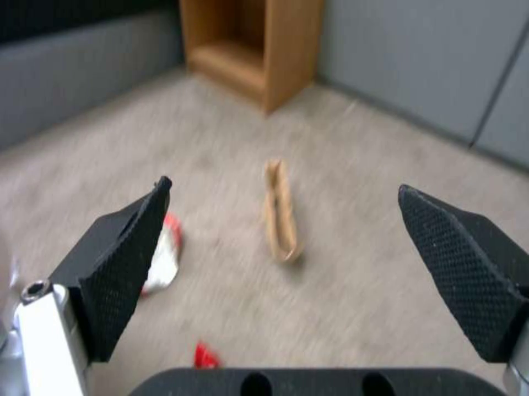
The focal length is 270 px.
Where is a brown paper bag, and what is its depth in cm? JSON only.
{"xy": [280, 212], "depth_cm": 53.4}
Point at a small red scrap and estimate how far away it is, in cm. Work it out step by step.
Position in the image: (206, 354)
Endpoints: (194, 355), (217, 355)
Size in the image = 217 − 194 = 23 px
True size ≈ 3.5 cm
Depth = focal length × true size / size in the image = 270 × 3.5 / 23 = 41.1 cm
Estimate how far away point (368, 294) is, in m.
0.480
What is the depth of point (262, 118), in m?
0.855
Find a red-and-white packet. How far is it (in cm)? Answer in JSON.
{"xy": [162, 262], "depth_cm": 49.6}
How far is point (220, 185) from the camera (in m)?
0.661
